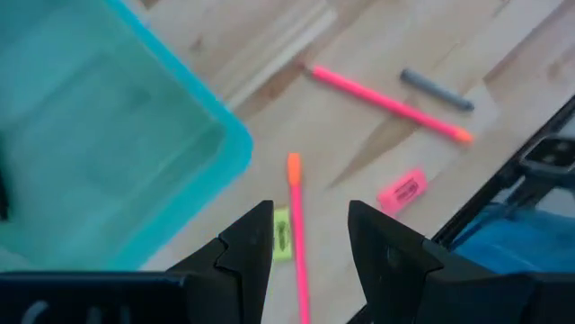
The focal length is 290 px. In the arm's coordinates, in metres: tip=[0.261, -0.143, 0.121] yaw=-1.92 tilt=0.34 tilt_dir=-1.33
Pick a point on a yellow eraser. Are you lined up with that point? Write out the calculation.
Yellow eraser: at (282, 235)
Spot straight below the gripper: (255, 162)
Gap right in the image ≈ 0.021 m
Gap up in the image ≈ -0.064 m
Image right, in the arm's axes = (cos(yaw), sin(yaw)) = (cos(-1.92), sin(-1.92)) = (-0.342, -0.940)
Image up, in the arm's axes = (-sin(yaw), cos(yaw)) = (0.940, -0.342)
Move = gap right × image right + gap up × image up = 0.021 × (-0.342, -0.940) + (-0.064) × (0.940, -0.342) = (-0.067, 0.002) m
Target = tip + move = (0.261, -0.143) + (-0.067, 0.002) = (0.194, -0.141) m
Length of the move = √((-0.067)² + 0.002²) = 0.067 m
Lined up (within 0.02 m)? 0.067 ≥ 0.02, so no
